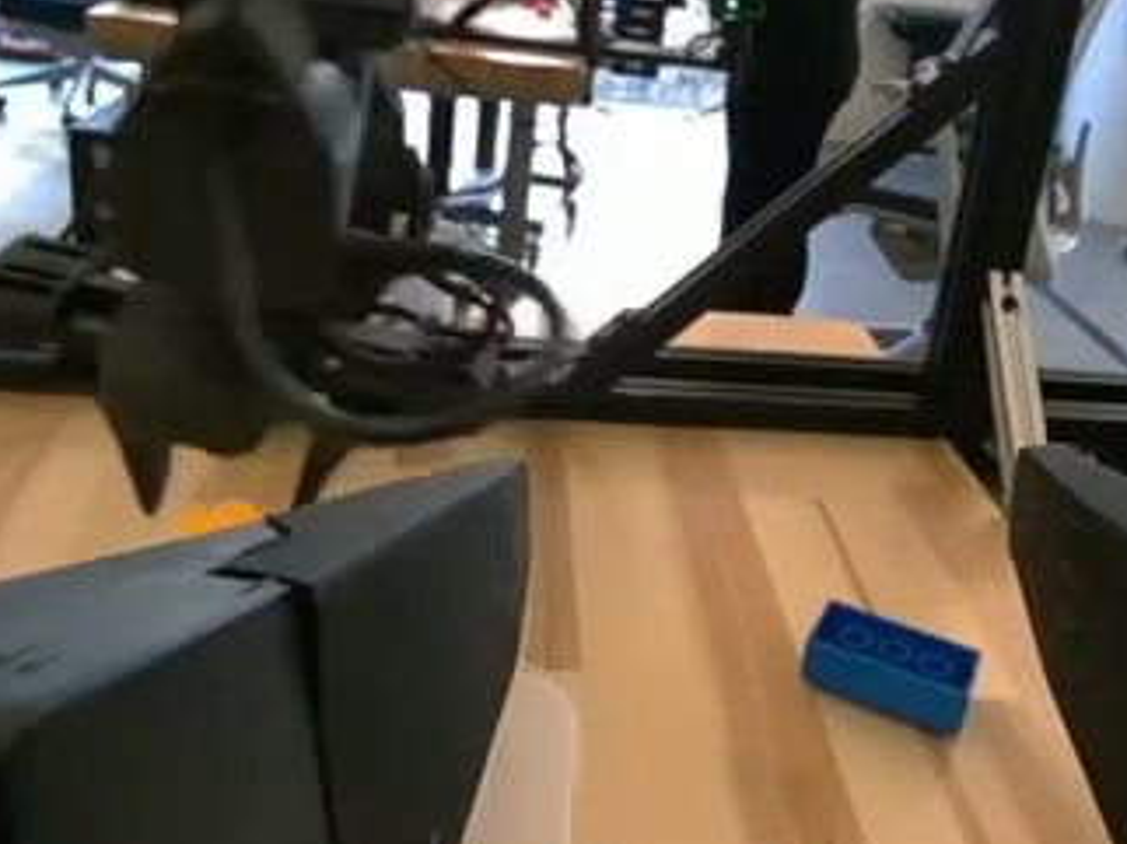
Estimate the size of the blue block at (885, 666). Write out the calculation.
Actual size ≈ 6.4 cm
Edges: (808, 639), (967, 695)
Apparent size = sqrt((967 - 808)^2 + (695 - 639)^2) = 169 px
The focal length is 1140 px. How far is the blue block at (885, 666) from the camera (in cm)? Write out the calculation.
Depth = focal length * actual size / apparent size = 1140 * 6.4 / 169 = 43.2 cm
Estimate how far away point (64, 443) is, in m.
0.557
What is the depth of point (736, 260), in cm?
64.0
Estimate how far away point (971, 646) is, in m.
0.502
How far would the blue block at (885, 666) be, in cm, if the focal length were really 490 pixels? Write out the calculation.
Depth = focal length * actual size / apparent size = 490 * 6.4 / 169 = 18.6 cm
